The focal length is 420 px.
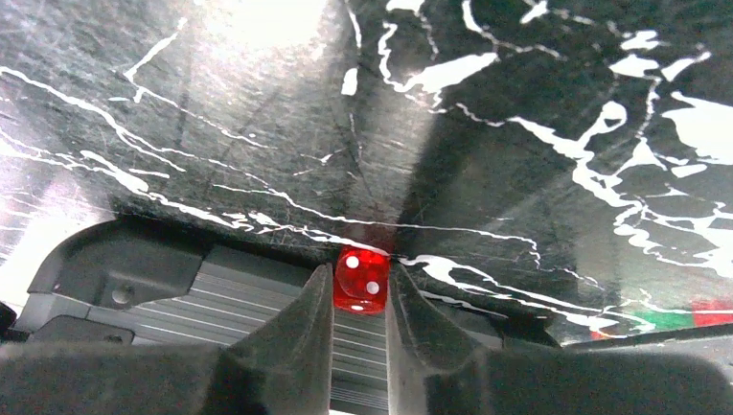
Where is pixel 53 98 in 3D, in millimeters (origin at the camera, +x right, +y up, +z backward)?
(-68, 24, -90)

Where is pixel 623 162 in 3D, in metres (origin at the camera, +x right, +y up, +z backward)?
(0.047, 0.008, -0.075)

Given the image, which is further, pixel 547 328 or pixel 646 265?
pixel 547 328

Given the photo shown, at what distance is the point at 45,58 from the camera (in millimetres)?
78

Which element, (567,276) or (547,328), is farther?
(547,328)

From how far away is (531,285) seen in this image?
0.463ft

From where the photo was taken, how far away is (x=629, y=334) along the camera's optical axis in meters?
0.172

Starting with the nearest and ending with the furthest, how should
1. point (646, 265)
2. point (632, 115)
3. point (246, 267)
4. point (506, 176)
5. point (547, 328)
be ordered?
point (632, 115) < point (506, 176) < point (646, 265) < point (246, 267) < point (547, 328)

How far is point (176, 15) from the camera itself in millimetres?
63

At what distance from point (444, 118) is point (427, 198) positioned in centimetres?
3.0

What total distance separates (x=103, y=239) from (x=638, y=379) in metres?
0.151

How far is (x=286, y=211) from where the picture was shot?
0.399 ft

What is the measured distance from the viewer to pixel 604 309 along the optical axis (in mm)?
149

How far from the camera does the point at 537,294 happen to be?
5.82 inches

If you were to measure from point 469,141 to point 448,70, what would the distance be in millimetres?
18

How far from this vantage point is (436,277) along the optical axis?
0.150m

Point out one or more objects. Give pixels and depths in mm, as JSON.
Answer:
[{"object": "red die", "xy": [361, 282], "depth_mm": 134}]

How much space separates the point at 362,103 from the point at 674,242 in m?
0.082
